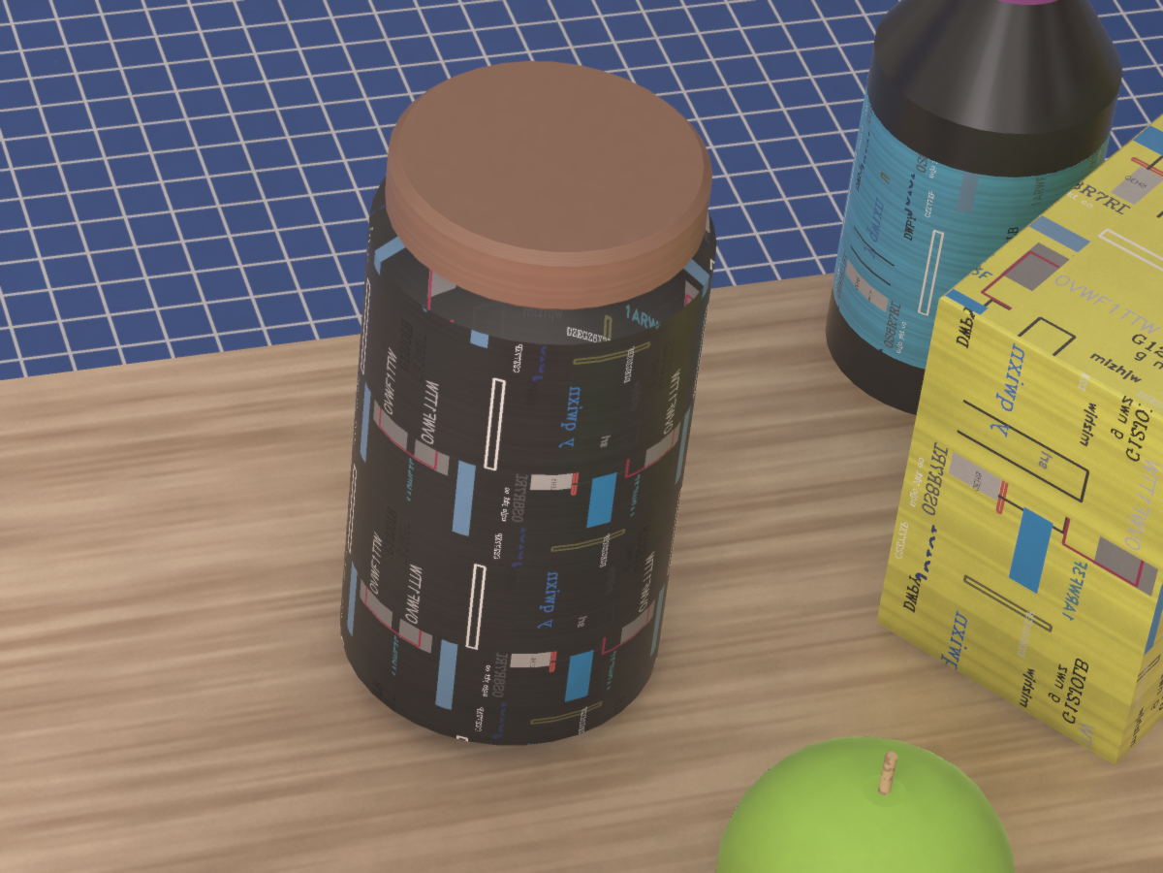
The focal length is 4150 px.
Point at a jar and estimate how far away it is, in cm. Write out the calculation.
Pixel: (524, 400)
Opposite edges: (470, 741), (566, 64)
Apparent size = sqrt((566 - 470)^2 + (741 - 64)^2) = 684 px
Actual size ≈ 15.1 cm
Distance = focal length * actual size / apparent size = 4150 * 15.1 / 684 = 91.6 cm
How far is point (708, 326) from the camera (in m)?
1.027
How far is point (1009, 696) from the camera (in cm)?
93.8
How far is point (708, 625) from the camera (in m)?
0.949
